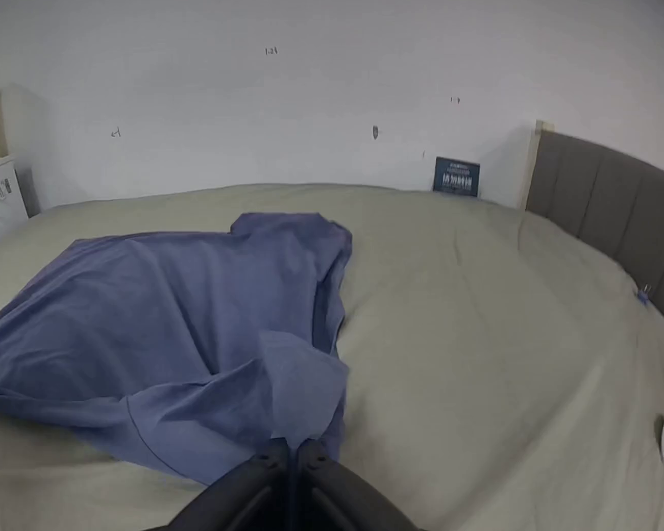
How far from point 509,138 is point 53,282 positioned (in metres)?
1.356

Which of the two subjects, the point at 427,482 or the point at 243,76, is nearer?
the point at 427,482

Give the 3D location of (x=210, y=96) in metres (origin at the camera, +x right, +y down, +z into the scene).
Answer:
(-0.395, -0.607, 0.855)

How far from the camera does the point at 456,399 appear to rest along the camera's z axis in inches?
9.02

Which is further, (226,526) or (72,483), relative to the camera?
(72,483)

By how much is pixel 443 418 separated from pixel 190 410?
7.87 inches

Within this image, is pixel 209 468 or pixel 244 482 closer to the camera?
pixel 244 482

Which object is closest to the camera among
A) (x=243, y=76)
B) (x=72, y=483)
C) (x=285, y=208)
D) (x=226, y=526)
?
(x=226, y=526)

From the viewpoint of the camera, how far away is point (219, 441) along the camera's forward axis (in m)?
0.140

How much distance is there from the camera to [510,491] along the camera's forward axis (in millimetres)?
149

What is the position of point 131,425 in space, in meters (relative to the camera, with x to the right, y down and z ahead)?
(-0.136, 0.105, 0.143)

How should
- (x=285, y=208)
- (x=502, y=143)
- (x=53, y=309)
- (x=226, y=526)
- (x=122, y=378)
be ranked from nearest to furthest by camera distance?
(x=226, y=526)
(x=122, y=378)
(x=53, y=309)
(x=285, y=208)
(x=502, y=143)

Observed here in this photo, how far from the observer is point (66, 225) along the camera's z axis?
25.93 inches

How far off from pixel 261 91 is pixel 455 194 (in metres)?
0.752

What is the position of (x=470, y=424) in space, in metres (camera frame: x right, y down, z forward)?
(0.123, 0.129, 0.206)

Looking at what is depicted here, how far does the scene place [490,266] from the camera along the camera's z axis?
1.488ft

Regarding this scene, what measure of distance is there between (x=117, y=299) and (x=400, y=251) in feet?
1.414

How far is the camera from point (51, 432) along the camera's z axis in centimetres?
14.4

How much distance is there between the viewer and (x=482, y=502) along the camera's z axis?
14.5 cm

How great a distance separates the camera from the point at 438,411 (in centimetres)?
21.8

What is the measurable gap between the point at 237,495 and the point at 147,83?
124.5cm

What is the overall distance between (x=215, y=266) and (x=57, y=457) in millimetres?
303

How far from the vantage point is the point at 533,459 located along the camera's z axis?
0.559ft
